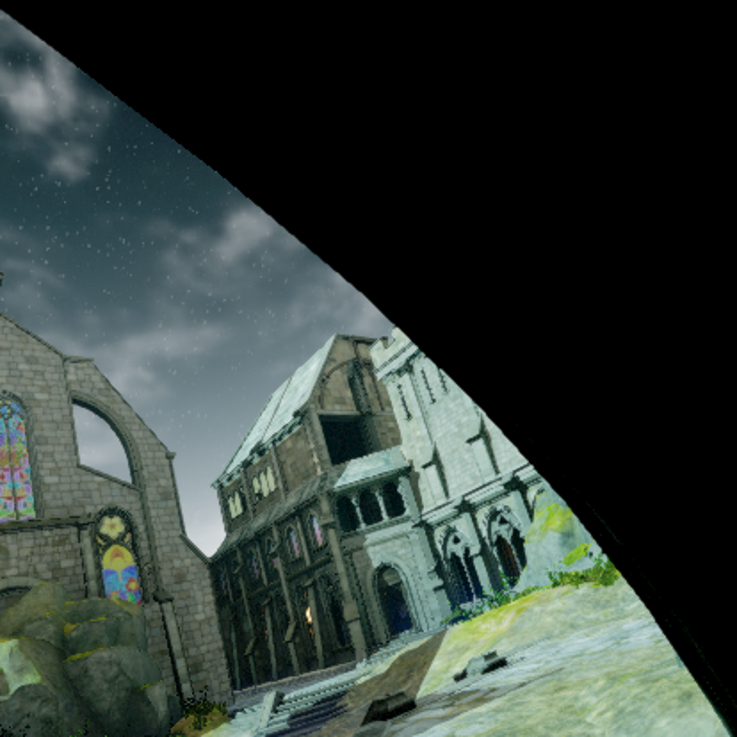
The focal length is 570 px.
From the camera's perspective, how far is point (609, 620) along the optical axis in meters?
14.7

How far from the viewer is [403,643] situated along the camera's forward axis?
88.0ft

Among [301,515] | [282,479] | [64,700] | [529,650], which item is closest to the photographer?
[529,650]

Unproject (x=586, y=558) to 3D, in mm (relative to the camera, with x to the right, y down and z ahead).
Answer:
(8077, 7072, 20023)

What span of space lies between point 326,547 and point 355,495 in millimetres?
3277

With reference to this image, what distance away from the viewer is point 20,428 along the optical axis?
34.8 metres

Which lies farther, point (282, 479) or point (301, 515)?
point (282, 479)

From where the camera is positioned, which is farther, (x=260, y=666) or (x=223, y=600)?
(x=223, y=600)

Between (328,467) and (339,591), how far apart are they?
7.30 m

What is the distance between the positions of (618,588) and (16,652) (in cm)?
2134

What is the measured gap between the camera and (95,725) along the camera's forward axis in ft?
66.1

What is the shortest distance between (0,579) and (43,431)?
778 cm

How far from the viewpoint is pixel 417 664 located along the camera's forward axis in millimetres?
18857

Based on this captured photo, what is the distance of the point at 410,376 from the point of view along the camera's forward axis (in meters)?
32.1

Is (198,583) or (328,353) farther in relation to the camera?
(328,353)

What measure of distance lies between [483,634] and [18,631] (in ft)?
60.4

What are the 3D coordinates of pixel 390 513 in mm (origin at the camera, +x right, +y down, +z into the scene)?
(1854, 12068, 45297)

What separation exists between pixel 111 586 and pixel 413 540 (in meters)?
18.2

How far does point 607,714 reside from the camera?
5.75 meters

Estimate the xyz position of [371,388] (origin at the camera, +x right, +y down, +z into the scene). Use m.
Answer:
(0.23, 1.68, 39.56)

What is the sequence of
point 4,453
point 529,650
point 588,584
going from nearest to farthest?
point 529,650, point 588,584, point 4,453

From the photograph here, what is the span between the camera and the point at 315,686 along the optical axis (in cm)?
2292

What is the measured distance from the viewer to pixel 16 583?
2492 cm
